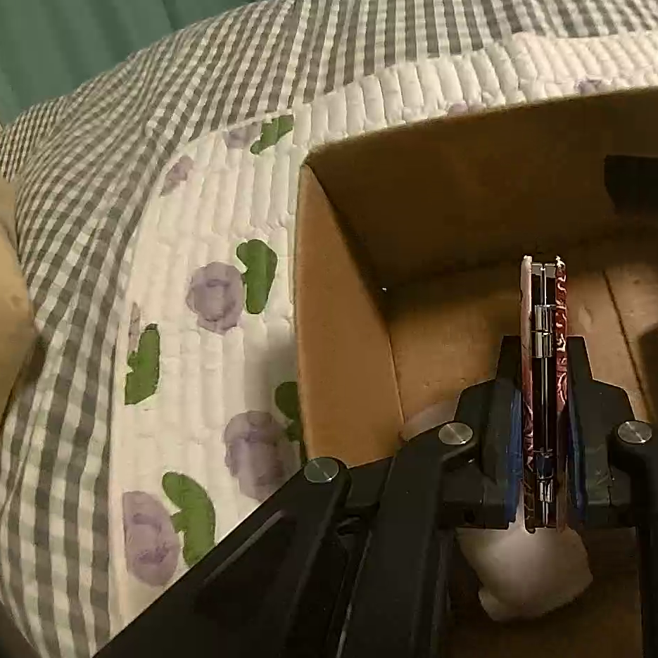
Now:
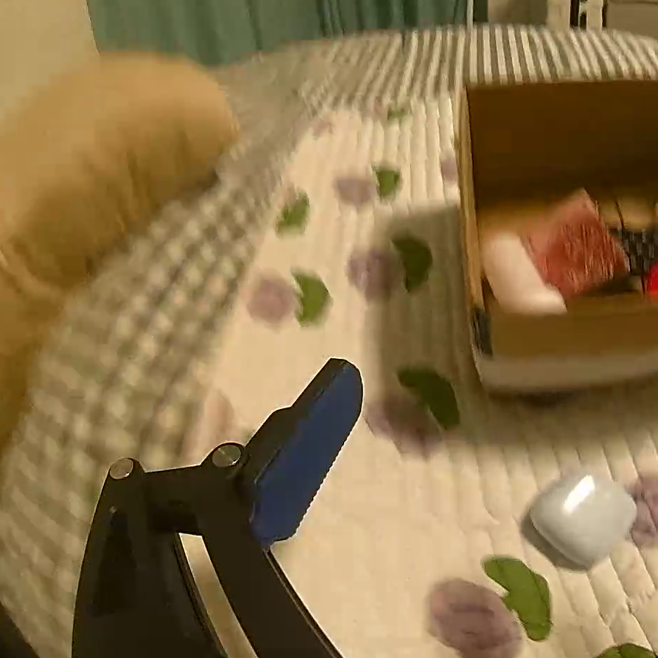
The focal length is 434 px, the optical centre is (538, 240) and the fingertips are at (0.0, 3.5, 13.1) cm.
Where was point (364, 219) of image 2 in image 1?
[232, 350]
